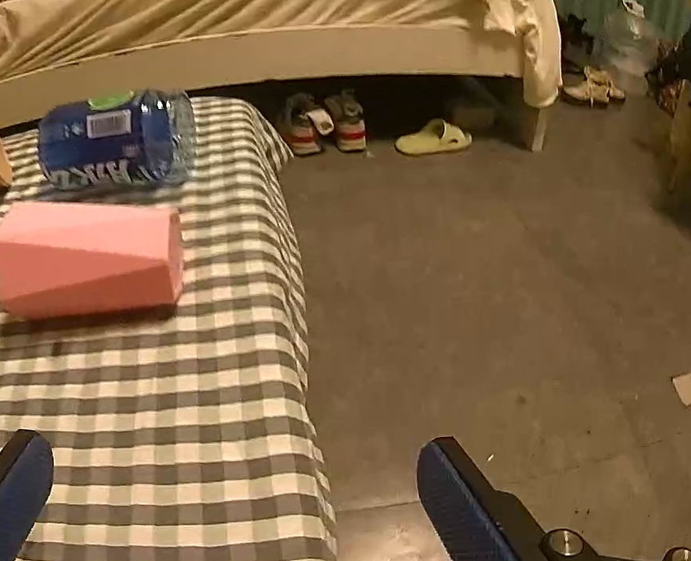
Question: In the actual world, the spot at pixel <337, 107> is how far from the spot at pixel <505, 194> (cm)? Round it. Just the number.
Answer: 53

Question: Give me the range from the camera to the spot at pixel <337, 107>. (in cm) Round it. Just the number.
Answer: 136

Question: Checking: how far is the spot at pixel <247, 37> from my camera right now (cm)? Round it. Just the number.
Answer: 107

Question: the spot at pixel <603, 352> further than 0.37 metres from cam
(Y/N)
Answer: Y

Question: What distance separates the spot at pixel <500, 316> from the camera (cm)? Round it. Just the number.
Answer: 97

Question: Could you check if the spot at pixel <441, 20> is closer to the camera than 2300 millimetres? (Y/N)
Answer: Y

